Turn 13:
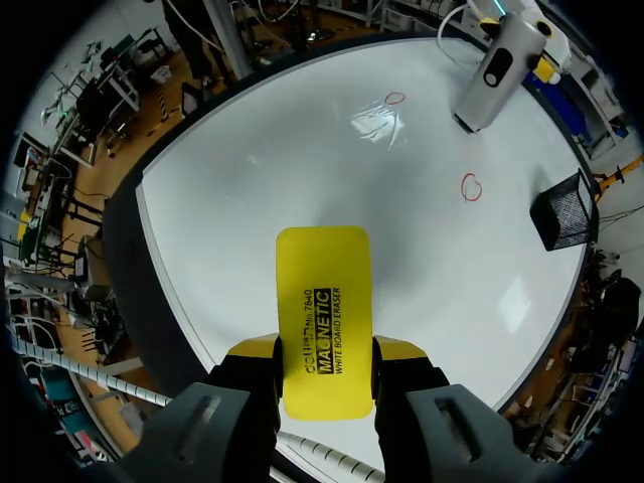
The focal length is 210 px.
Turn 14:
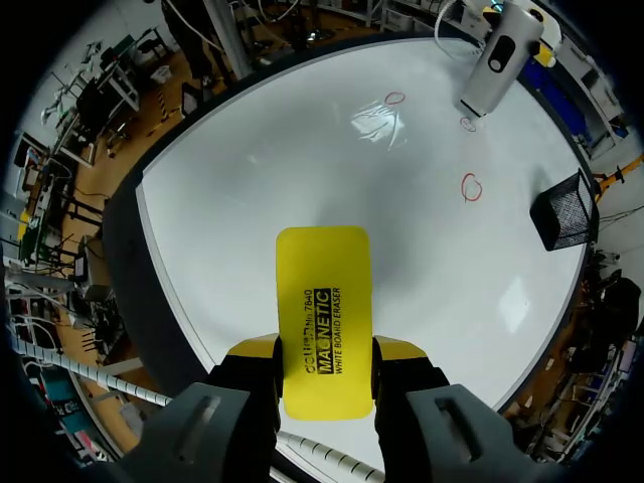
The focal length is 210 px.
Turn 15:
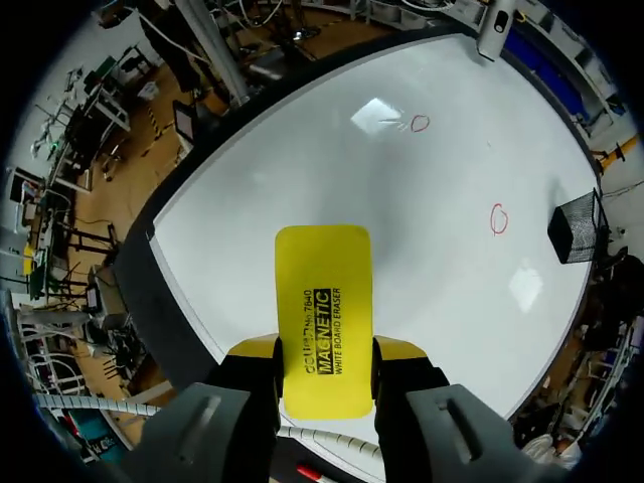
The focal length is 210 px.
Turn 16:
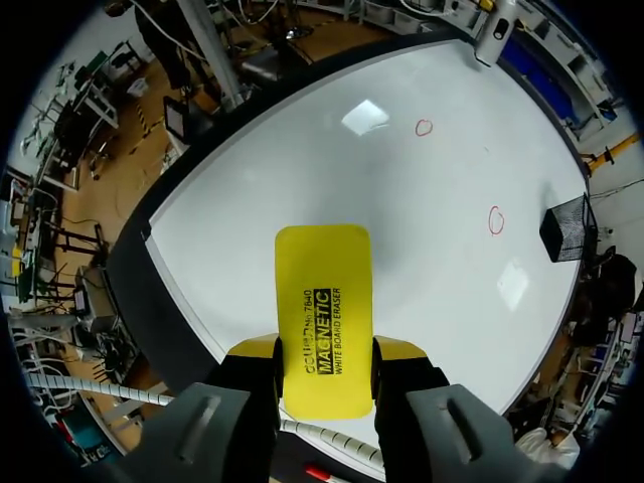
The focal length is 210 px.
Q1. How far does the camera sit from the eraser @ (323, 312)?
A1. approximately 0.092 m

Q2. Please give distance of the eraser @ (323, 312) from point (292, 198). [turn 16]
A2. approximately 0.152 m

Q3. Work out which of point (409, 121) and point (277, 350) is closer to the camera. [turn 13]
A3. point (277, 350)

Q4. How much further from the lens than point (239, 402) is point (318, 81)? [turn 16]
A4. approximately 0.195 m

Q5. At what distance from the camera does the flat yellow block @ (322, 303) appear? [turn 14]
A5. approximately 0.095 m

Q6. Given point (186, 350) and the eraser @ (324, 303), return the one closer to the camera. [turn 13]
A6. the eraser @ (324, 303)

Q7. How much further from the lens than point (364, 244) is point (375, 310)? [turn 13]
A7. approximately 0.083 m

